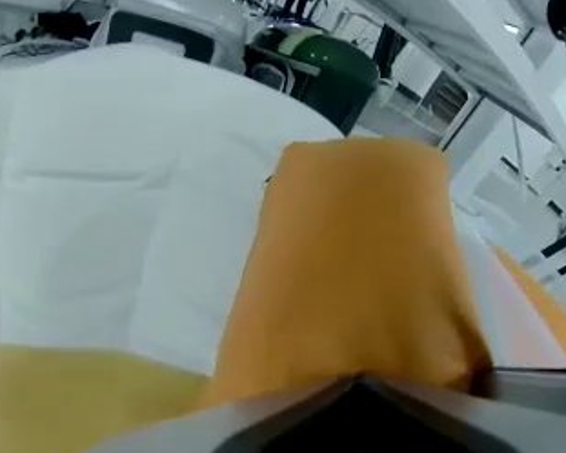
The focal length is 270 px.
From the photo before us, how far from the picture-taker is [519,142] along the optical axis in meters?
0.82

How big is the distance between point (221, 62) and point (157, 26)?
14.6cm

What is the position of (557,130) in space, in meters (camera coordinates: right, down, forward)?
(0.715, -0.286, 0.488)

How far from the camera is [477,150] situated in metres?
1.05

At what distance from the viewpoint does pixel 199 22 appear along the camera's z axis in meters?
0.48

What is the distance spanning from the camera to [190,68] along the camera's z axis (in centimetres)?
34.1

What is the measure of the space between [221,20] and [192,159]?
40.1cm

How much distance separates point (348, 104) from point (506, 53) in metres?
0.42

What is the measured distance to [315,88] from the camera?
0.63 m

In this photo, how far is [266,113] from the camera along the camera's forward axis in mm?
340

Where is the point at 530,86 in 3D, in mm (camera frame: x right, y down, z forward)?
(510, -325, 407)

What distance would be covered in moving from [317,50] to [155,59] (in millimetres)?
410

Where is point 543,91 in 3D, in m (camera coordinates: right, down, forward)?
(0.566, -0.331, 0.416)

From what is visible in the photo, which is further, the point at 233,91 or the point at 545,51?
the point at 545,51

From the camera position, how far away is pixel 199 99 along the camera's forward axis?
32.1 centimetres

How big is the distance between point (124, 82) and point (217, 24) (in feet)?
1.00

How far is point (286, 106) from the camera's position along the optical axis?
35.4cm

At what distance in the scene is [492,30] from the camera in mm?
336

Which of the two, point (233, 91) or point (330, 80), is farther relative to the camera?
point (330, 80)

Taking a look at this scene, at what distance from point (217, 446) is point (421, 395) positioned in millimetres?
63
